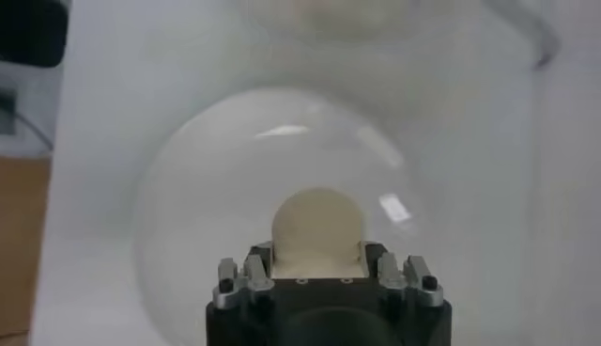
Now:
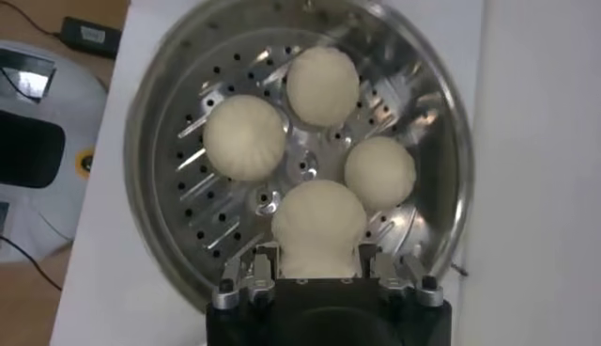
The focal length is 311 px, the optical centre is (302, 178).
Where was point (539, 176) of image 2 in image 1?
out of view
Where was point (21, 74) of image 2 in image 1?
out of view
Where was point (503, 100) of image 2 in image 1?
out of view
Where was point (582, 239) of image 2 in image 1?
out of view
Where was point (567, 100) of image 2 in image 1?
out of view
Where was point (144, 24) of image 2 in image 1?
out of view
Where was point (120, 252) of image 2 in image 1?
out of view
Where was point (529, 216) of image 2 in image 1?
out of view
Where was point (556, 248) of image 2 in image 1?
out of view
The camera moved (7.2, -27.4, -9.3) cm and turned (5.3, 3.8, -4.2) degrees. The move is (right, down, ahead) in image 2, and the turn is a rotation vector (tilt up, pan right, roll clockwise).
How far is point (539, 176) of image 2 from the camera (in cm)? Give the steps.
Same point in image 1: out of view, so can't triangulate
Estimated depth ≈ 48.5 cm
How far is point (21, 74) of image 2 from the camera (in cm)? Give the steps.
Same point in image 1: out of view, so can't triangulate
Estimated depth ≈ 76.0 cm
